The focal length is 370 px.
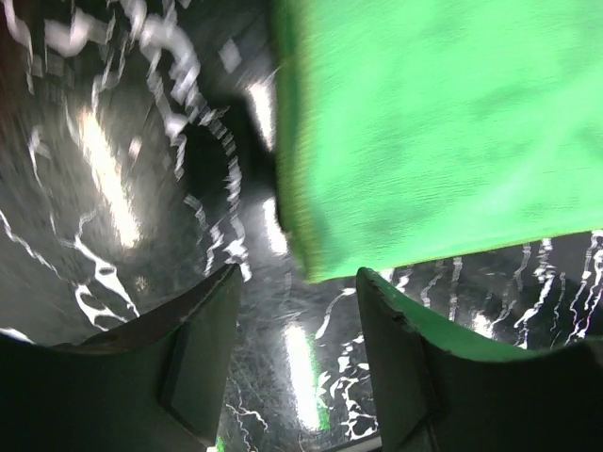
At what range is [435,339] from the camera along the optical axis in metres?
0.08

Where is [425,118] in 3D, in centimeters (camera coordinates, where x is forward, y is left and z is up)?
(17.5, -5.8, 5.3)

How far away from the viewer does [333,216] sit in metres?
0.18

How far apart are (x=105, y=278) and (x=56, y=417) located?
0.16m

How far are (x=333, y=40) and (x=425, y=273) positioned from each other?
6.36 inches

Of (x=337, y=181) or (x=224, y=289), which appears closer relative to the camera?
(x=224, y=289)

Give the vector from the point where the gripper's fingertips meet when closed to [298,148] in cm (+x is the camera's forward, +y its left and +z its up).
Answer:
(1.1, 0.0, 5.5)

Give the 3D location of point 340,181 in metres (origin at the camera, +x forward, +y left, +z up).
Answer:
(0.172, -0.018, 0.023)

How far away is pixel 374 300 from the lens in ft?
0.38

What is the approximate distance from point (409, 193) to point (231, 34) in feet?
0.37

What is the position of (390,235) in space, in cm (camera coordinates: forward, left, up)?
(19.4, -4.6, -0.3)

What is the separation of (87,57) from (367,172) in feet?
0.42

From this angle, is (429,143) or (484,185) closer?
(429,143)

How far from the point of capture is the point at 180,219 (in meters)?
0.19

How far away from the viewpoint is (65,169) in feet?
0.53

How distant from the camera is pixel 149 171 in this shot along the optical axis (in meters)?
0.17

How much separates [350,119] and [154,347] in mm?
126

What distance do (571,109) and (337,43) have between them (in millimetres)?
145

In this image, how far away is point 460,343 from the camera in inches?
2.92

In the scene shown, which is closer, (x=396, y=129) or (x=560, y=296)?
(x=396, y=129)

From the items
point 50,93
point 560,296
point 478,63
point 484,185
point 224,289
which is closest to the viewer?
point 224,289

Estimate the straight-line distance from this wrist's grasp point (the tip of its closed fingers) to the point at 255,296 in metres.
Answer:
0.07

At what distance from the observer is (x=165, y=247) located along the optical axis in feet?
0.62

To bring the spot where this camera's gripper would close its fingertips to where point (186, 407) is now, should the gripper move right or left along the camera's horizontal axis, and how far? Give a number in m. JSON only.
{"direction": "left", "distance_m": 0.026}

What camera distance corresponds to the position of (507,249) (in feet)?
0.85

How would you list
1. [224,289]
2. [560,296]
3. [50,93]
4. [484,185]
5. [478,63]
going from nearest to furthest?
[224,289]
[50,93]
[478,63]
[484,185]
[560,296]

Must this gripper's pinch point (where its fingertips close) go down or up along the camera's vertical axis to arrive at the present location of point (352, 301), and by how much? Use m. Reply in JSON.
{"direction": "down", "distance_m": 0.028}
